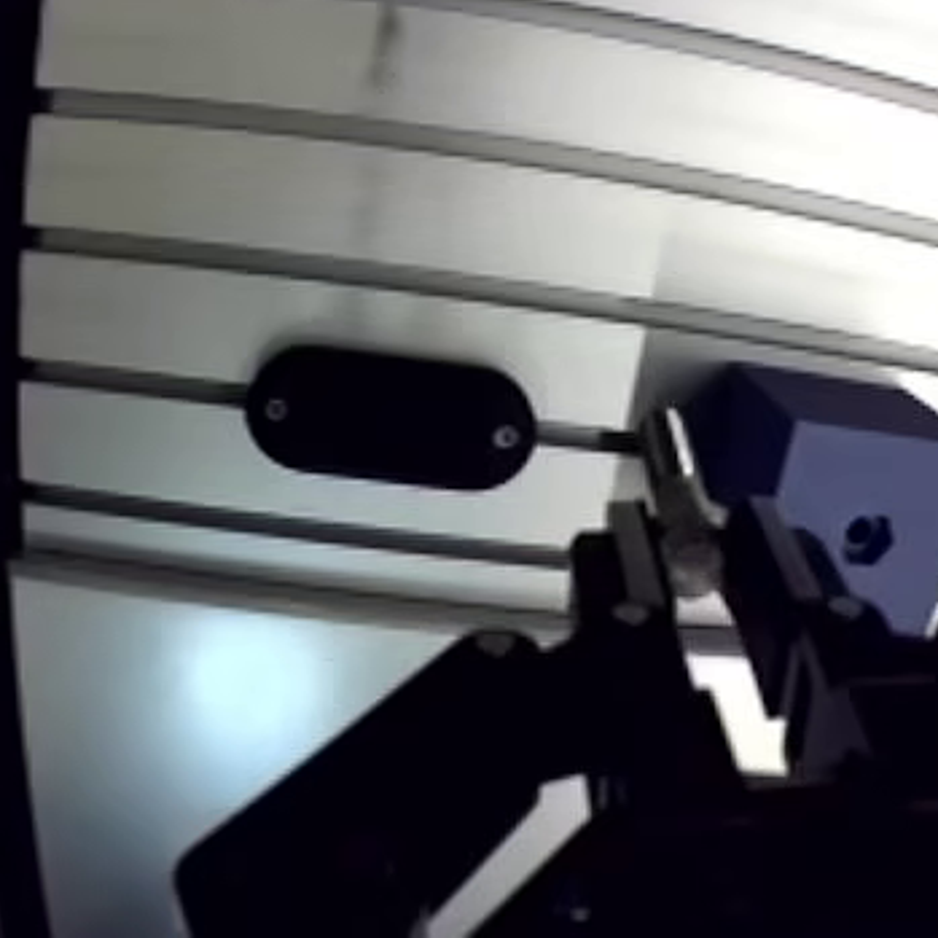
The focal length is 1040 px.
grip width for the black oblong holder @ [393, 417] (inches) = 1.7
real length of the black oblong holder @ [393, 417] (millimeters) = 105
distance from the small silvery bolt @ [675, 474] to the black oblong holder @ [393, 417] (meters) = 0.186
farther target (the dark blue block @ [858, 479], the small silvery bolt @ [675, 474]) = dark blue block
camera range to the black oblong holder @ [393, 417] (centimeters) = 35.9
